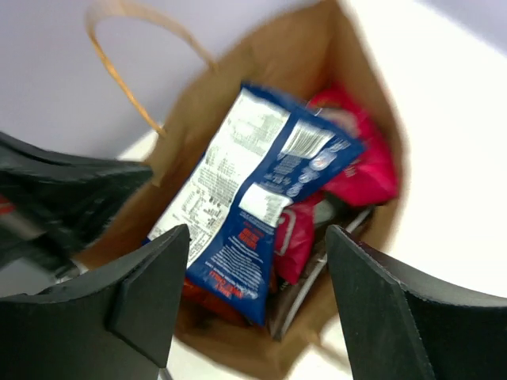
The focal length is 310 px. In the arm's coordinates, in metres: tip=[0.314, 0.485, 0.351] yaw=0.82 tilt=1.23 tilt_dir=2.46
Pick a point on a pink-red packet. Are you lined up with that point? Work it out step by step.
Pink-red packet: at (368, 181)
Where the gripper would land if lowered vertically: (291, 269)
Gap right in the picture: about 0.072 m
Gap up in the picture: about 0.065 m
Picture right, in the arm's axes = (cos(yaw), sin(yaw)) = (cos(0.82), sin(0.82)) = (0.682, 0.731)
Picture up, in the arm's axes = (-sin(yaw), cos(yaw)) = (-0.731, 0.682)
Move = gap right * picture right + gap up * picture up = 0.072 * (0.682, 0.731) + 0.065 * (-0.731, 0.682) = (0.002, 0.097) m
Target = tip + move = (0.314, 0.485) + (0.002, 0.097) = (0.316, 0.582) m
Distance to move = sqrt(0.002^2 + 0.097^2) = 0.097 m
Lined up (within 0.02 m)? 0.097 >= 0.02, so no
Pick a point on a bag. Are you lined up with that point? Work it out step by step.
Bag: at (266, 58)
Where the gripper would land if lowered vertically: (291, 269)
Gap right in the picture: about -0.010 m
Gap up in the picture: about 0.188 m
Picture right, in the arm's axes = (cos(yaw), sin(yaw)) = (cos(0.82), sin(0.82)) = (0.682, 0.731)
Picture up, in the arm's axes = (-sin(yaw), cos(yaw)) = (-0.731, 0.682)
Move = gap right * picture right + gap up * picture up = -0.010 * (0.682, 0.731) + 0.188 * (-0.731, 0.682) = (-0.144, 0.121) m
Target = tip + move = (0.314, 0.485) + (-0.144, 0.121) = (0.170, 0.606) m
Distance to move = sqrt((-0.144)^2 + 0.121^2) = 0.188 m
Lined up (within 0.02 m)? 0.188 >= 0.02, so no
